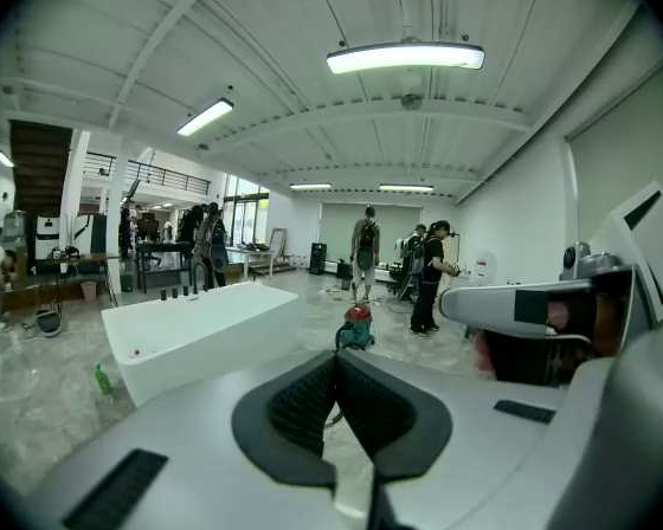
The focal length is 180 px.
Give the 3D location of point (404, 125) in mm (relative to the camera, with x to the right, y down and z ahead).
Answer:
(1073, -2086, 2157)

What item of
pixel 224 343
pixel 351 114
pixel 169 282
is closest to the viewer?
pixel 224 343

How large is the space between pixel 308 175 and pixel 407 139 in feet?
8.752

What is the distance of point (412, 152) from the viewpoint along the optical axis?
9.303 ft

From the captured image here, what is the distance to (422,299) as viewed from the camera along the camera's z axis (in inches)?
97.51

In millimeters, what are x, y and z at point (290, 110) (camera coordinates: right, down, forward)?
(-606, -2238, 2091)

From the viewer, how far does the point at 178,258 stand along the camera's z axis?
3.376 m

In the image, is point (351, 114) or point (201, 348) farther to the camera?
point (351, 114)

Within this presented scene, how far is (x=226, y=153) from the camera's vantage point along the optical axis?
3366 mm

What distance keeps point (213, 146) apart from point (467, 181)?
209.30 inches

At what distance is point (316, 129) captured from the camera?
255.7 centimetres

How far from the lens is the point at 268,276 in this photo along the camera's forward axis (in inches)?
192.54

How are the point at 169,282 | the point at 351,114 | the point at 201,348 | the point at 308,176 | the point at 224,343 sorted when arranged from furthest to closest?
1. the point at 308,176
2. the point at 169,282
3. the point at 351,114
4. the point at 224,343
5. the point at 201,348

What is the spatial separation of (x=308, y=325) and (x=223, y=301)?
1291 millimetres

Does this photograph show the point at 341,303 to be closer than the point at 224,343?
No

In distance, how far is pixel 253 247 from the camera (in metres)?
4.310

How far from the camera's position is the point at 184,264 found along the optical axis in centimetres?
339.5

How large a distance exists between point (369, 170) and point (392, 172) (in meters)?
0.510

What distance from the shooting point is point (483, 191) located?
3012mm

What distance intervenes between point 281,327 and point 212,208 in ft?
7.851

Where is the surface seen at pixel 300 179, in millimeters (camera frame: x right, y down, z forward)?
(-863, -2340, 4574)

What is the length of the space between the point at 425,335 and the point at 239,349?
2457 millimetres

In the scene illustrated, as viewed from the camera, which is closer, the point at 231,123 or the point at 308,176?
the point at 231,123
